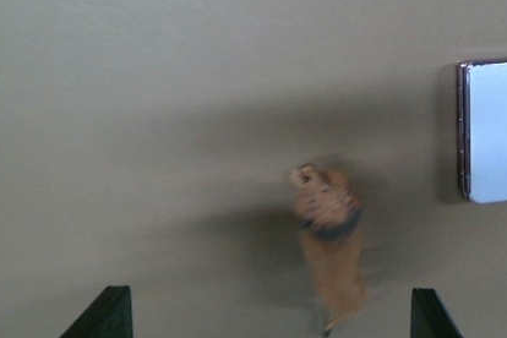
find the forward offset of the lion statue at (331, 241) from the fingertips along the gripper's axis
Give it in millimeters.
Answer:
67 mm
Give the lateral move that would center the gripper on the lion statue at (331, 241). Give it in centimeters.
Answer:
2.4 cm to the right
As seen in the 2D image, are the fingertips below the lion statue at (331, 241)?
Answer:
yes
